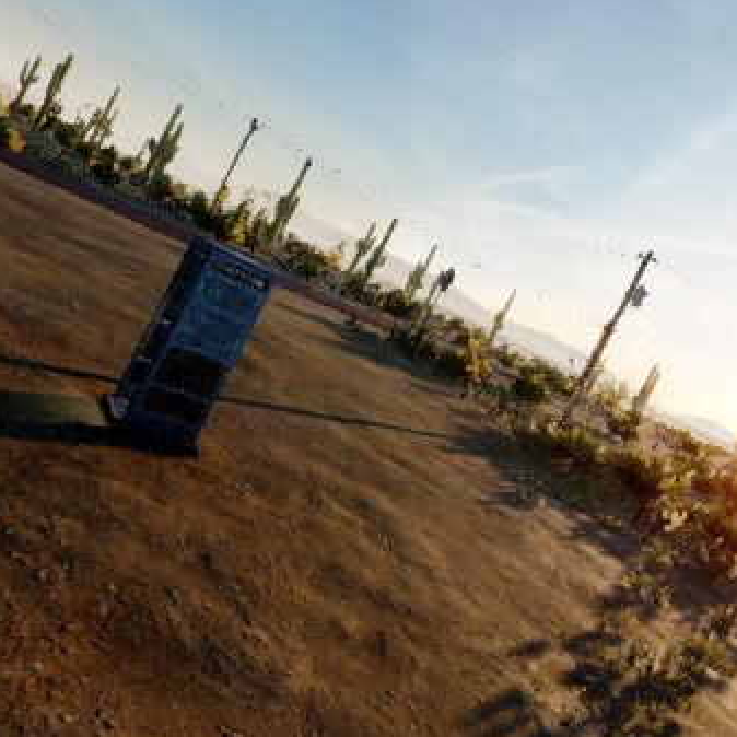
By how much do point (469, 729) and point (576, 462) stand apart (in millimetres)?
19589

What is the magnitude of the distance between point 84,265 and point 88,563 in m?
13.8

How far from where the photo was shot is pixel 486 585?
1068cm

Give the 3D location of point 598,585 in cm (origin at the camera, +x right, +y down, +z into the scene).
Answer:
(439, 404, 1341)

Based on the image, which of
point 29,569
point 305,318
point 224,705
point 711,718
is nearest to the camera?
point 224,705

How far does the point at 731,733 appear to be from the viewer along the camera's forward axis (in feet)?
32.1

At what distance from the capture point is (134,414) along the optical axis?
9363 millimetres

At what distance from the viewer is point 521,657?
8851 millimetres

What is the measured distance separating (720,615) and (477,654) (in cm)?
945

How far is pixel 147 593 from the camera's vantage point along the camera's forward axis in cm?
643

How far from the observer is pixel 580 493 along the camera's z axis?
21.1 metres

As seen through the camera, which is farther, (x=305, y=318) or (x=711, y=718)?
(x=305, y=318)

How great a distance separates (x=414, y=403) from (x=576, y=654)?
43.2ft

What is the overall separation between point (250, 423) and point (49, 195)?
1871cm

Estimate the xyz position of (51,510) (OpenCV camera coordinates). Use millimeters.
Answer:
(-2949, 1297, 6930)

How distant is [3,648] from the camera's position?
5.04m

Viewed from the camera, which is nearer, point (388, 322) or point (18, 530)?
point (18, 530)

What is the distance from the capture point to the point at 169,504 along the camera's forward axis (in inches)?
323

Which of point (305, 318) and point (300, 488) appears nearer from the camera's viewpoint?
point (300, 488)

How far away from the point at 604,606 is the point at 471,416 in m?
13.6

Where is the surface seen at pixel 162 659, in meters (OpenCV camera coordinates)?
(-1.56, 2.22, 5.75)

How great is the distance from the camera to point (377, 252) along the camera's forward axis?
63775mm

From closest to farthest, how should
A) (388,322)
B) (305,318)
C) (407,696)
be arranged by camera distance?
(407,696) < (305,318) < (388,322)
